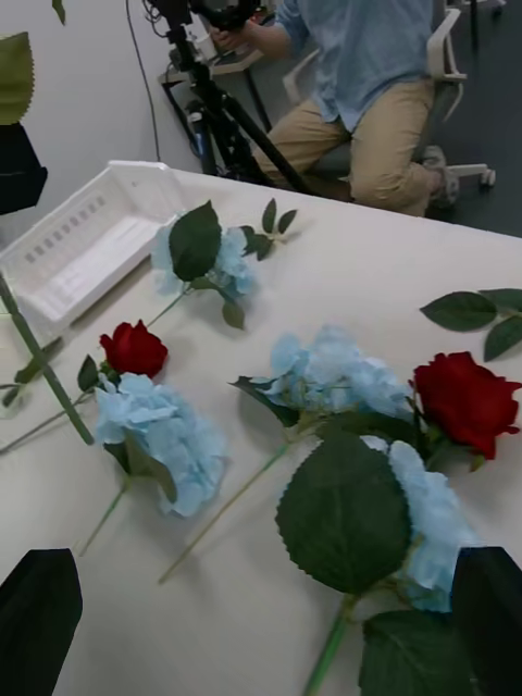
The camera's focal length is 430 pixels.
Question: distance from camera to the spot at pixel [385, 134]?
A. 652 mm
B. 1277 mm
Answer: B. 1277 mm

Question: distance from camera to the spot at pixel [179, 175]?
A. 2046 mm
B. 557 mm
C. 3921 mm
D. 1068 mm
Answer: D. 1068 mm

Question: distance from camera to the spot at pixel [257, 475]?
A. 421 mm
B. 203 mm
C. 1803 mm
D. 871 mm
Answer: A. 421 mm

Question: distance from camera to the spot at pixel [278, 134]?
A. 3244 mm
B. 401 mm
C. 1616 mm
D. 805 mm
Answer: C. 1616 mm

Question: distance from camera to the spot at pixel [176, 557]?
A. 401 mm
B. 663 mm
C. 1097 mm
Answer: A. 401 mm

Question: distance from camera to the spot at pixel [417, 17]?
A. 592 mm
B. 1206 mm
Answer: B. 1206 mm

